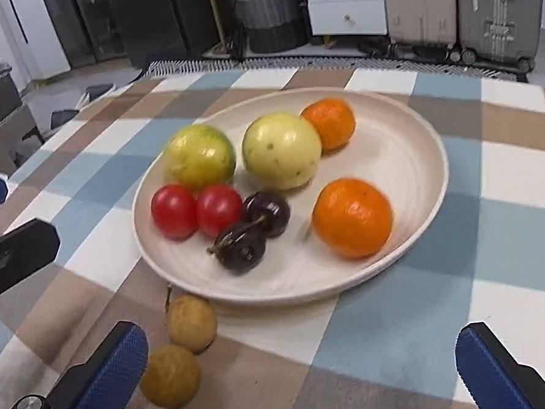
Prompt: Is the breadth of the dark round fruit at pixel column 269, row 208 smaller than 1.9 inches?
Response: yes

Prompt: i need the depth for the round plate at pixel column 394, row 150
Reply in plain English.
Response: That's 11.1 inches.

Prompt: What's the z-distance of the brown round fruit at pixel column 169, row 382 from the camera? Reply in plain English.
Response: About 6.3 inches.

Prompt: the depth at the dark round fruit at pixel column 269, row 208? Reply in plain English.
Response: Maybe 9.1 inches.

